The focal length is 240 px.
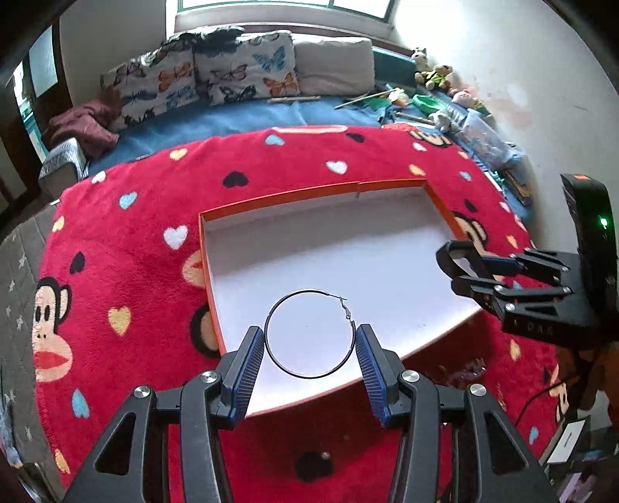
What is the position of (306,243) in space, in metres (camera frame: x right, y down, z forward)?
(-0.004, -0.027, 0.248)

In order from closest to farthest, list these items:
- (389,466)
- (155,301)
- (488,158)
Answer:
1. (389,466)
2. (155,301)
3. (488,158)

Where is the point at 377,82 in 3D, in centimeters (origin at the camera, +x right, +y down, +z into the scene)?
(49.6, -137.0, 129.8)

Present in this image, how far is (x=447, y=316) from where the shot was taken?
233 millimetres

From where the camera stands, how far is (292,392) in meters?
0.18

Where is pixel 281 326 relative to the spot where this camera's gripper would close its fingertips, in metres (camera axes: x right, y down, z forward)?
(-0.026, 0.016, 0.076)

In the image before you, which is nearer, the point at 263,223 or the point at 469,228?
the point at 263,223

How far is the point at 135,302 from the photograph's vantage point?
19.2 cm

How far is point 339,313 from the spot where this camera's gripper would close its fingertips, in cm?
9.3

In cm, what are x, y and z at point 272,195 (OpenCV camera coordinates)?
(-3.9, -7.6, 23.5)

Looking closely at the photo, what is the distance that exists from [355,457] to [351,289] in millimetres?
163

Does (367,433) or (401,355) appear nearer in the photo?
(367,433)

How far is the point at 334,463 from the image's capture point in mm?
156

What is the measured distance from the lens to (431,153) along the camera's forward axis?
1.330 feet

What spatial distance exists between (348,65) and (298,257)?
1600 millimetres

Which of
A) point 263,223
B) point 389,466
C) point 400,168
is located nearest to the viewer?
point 389,466

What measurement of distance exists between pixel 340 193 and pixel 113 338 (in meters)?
0.30

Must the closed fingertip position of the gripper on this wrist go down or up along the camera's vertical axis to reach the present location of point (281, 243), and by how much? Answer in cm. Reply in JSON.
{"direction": "up", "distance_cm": 6.1}

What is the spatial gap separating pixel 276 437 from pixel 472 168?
24.12 inches

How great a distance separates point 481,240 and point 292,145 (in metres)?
0.34

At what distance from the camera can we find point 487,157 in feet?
3.52

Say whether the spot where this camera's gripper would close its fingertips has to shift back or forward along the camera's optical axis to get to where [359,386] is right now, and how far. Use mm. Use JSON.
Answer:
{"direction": "forward", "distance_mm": 61}

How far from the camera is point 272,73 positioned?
1016 millimetres

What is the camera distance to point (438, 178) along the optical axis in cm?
36.2

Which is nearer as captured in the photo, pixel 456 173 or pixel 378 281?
pixel 378 281

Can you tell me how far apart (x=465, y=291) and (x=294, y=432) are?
18.7 cm

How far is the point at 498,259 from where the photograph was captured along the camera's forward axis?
17.7 cm
